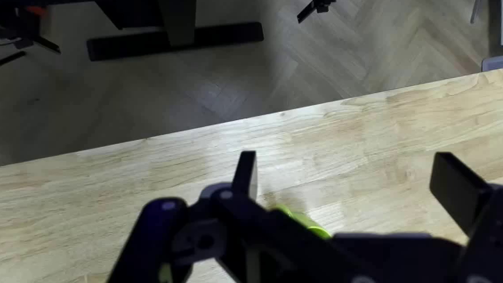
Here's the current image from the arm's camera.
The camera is 0.57 metres above the table.
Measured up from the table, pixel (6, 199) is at 0.00 metres.
